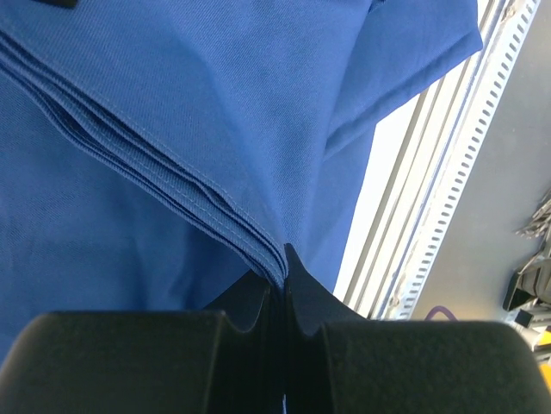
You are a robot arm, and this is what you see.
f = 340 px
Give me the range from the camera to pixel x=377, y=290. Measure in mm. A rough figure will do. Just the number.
401

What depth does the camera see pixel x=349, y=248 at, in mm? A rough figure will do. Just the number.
356

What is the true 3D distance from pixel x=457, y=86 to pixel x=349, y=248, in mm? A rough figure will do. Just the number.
211

